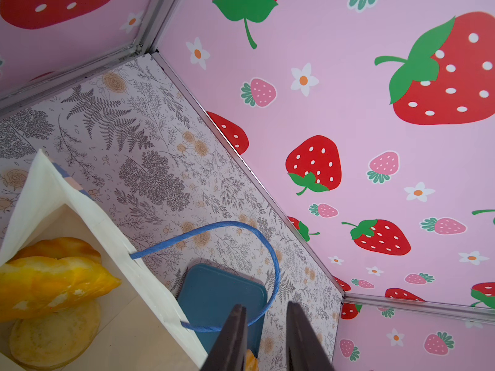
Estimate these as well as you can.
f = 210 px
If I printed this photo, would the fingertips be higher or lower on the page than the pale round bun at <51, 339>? In the photo, the fingertips appear higher than the pale round bun at <51, 339>.
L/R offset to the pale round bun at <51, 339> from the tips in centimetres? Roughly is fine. Around 28 cm left.
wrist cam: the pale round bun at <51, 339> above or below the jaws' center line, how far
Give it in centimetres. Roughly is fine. Shift 19 cm down to line up.
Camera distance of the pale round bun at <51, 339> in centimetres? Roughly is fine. I'd estimate 27 cm.
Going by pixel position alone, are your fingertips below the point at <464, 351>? No.
